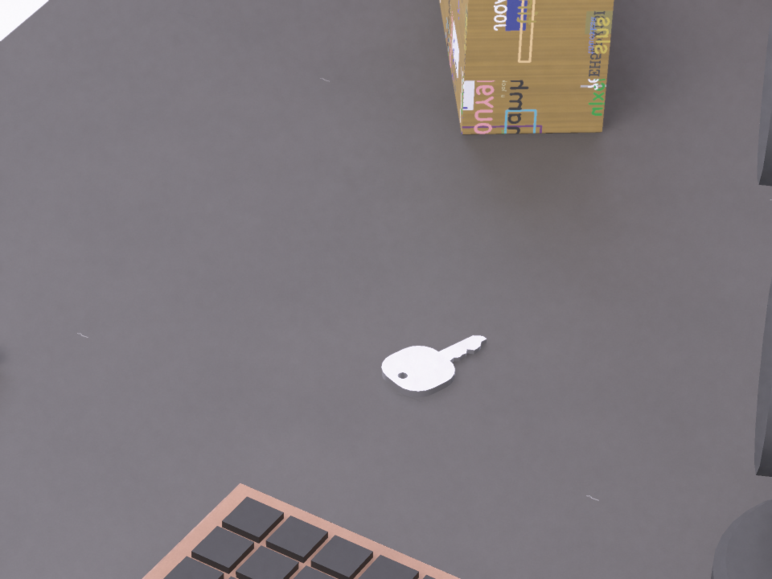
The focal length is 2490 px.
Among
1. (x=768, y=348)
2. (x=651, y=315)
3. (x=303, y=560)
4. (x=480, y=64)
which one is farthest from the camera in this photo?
(x=480, y=64)

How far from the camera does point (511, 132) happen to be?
3.722ft

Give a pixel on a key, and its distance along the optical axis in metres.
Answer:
(426,367), 0.991 metres

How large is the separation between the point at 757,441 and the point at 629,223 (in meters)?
0.276

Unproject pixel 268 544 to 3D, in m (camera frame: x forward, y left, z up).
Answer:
(0.886, 0.042, -0.091)

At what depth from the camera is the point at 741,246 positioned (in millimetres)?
1069

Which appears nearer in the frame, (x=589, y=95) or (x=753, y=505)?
(x=753, y=505)

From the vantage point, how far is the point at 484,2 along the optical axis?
1.093 meters

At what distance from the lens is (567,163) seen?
1117 millimetres

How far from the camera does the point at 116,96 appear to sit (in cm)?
115.4

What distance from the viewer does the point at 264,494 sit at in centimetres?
91.1

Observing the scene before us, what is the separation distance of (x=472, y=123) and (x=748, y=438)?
0.772 feet

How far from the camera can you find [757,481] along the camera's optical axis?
3.099 ft

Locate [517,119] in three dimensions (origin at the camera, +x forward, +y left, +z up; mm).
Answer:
(1131, -60, 77)

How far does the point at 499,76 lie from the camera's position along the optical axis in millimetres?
1116

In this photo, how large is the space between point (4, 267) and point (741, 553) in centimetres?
35.2

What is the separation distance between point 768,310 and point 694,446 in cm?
14.3

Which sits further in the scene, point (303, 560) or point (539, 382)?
point (539, 382)
